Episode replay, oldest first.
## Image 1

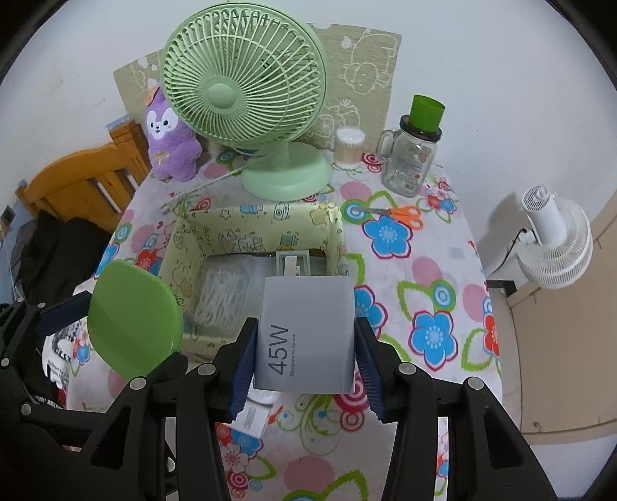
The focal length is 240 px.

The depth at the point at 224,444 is 20.9 centimetres.
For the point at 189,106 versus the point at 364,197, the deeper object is the point at 364,197.
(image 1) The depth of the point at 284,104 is 20.9 centimetres.
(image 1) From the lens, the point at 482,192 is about 52.5 centimetres away.
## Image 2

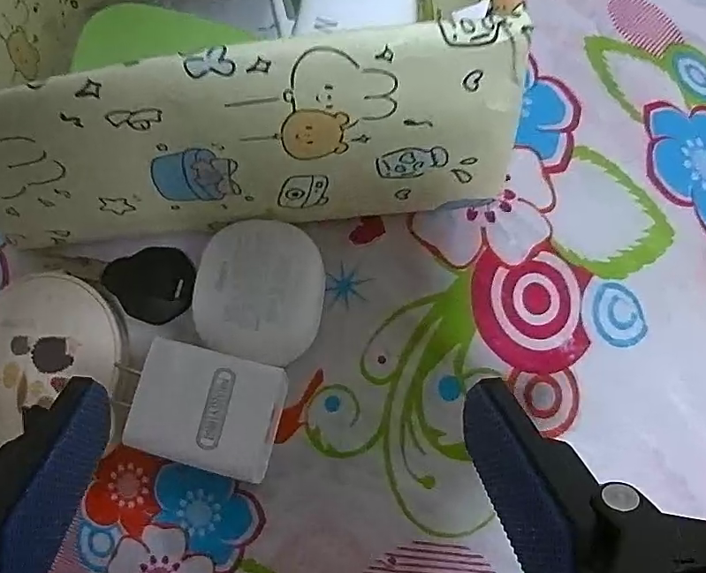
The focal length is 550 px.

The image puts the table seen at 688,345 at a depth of 19.6 centimetres.
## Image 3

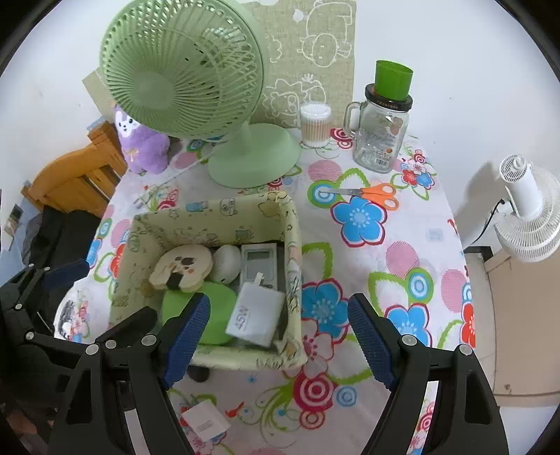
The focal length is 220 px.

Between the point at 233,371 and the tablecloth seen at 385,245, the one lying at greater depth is the tablecloth seen at 385,245.
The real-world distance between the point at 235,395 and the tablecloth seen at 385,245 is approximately 27.2 centimetres.
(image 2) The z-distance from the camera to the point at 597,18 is 26.0 centimetres.
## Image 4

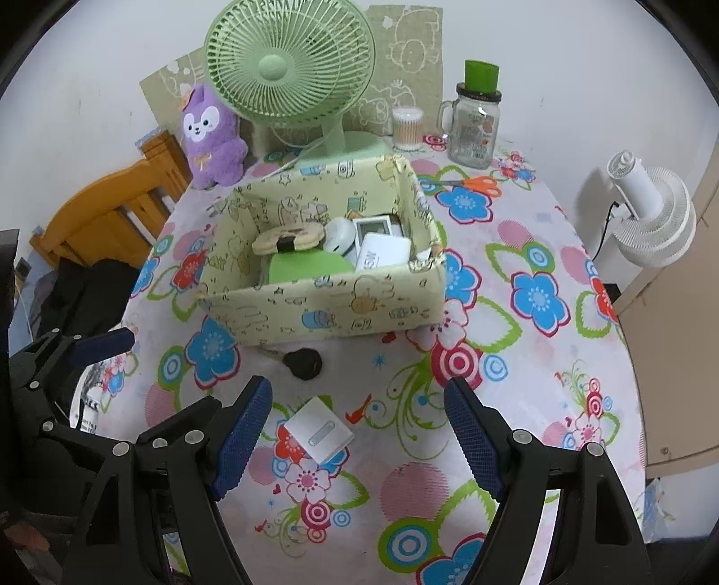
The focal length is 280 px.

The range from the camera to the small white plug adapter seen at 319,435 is 20.2 centimetres.
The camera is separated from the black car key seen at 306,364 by 25.6 centimetres.
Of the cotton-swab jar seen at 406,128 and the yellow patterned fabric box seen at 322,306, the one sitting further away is the cotton-swab jar.
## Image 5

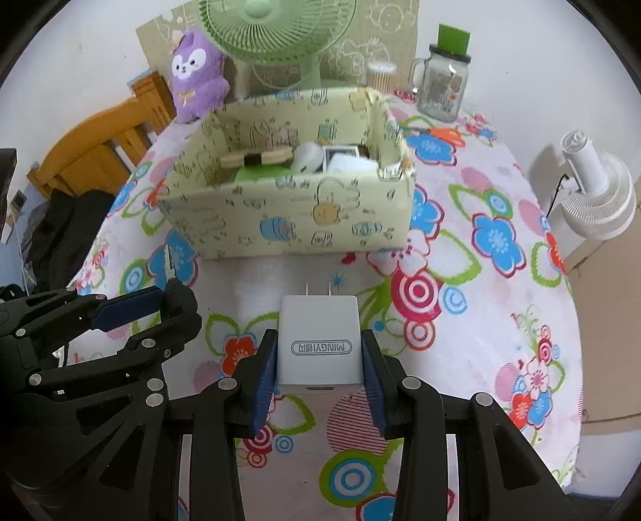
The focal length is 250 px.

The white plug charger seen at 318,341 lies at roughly 10.6 centimetres from the camera.
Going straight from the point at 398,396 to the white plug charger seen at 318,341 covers 4.5 centimetres.
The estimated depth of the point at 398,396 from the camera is 7.2 centimetres.
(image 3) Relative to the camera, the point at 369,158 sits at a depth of 30.7 centimetres.
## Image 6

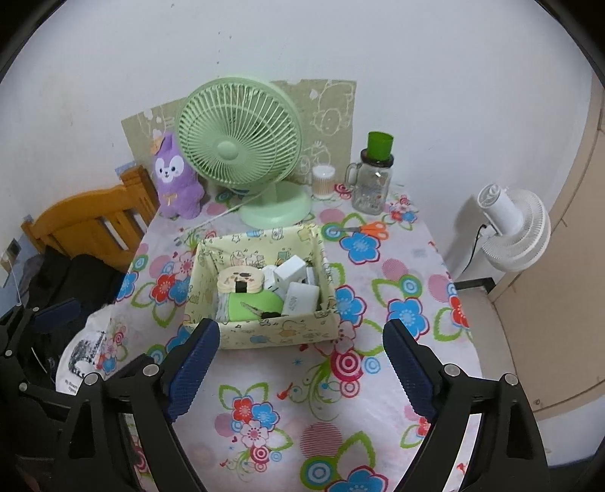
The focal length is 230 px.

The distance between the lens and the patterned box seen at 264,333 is 27.5 centimetres.
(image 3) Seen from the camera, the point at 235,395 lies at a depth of 20.3 centimetres.
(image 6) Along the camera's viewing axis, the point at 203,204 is 57.2 centimetres out.
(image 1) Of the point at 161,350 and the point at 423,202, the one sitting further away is the point at 423,202.
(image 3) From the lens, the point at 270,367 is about 13.4 centimetres away.
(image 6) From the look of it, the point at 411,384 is 7.7 centimetres from the camera.
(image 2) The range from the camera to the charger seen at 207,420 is 16.1 centimetres.
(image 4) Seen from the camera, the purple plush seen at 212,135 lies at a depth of 36.7 centimetres.
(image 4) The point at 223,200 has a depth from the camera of 40.2 centimetres.
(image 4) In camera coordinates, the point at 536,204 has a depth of 33.9 centimetres.
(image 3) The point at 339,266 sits 26.3 centimetres from the camera.
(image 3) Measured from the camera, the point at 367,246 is 27.1 centimetres away.
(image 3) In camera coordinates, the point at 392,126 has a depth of 24.1 centimetres.
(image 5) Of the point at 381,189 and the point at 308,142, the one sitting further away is the point at 308,142.
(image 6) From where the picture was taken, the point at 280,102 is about 26.8 centimetres away.
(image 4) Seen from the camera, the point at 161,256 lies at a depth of 37.7 centimetres.
